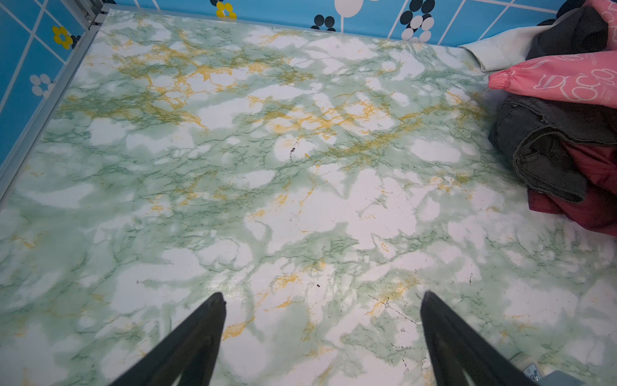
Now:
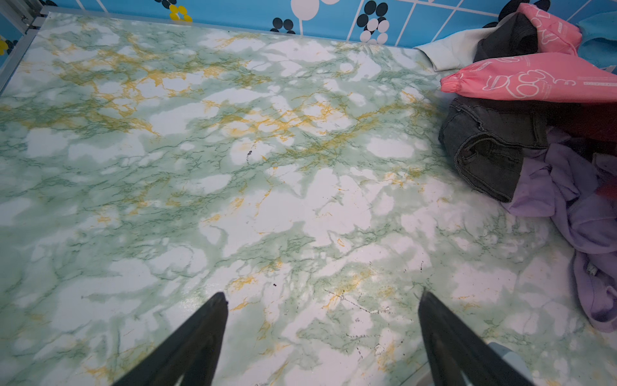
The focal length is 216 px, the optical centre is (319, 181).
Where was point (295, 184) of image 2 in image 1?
[338, 183]
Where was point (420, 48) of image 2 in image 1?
[466, 47]
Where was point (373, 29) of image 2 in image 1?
[416, 26]
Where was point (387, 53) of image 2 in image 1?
[431, 52]
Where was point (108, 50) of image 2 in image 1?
[161, 45]
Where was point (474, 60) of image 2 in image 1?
[528, 58]
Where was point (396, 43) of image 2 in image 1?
[439, 42]
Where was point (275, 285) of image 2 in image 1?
[318, 285]
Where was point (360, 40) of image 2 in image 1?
[401, 38]
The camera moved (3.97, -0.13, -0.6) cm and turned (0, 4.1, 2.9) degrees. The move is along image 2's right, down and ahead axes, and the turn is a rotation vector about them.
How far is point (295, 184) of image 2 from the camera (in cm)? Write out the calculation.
Same point in image 1: (338, 183)
Lens distortion: small
Without the rotation = (338, 183) rotated by (0, -4.1, -2.9) degrees = (323, 182)
Parallax in x = 323 - 295 = 28 px
Pixels from centre = 323 - 319 = 4 px
Depth = (focal length · move right - pixels from centre · move ahead) / parallax = (216 · 3.97 - 4 · (-0.6)) / 28 = (857.52 - (-2.4)) / 28 = 859.92 / 28 = 30.7 cm
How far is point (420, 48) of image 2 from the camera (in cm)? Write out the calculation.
Same point in image 1: (466, 47)
Lens distortion: small, but non-square pixels can throw off triangulation
Depth ≈ 47.9 cm
